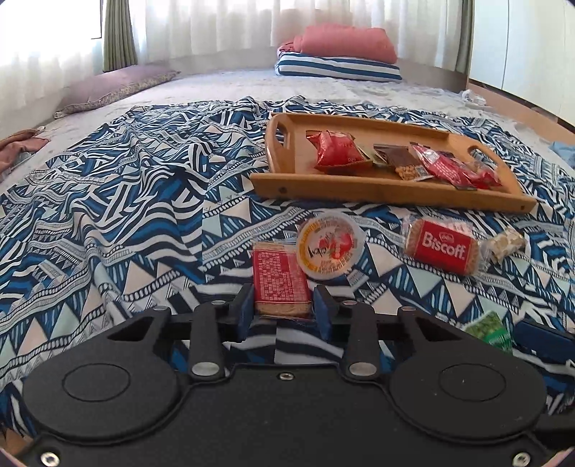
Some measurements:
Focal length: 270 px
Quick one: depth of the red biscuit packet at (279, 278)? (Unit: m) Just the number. 0.151
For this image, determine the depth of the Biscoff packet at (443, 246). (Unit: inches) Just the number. 7.4
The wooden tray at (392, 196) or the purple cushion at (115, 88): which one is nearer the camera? wooden tray
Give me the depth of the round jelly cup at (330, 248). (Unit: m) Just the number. 0.181
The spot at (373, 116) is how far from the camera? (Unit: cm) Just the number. 54.0
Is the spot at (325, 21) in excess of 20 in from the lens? yep
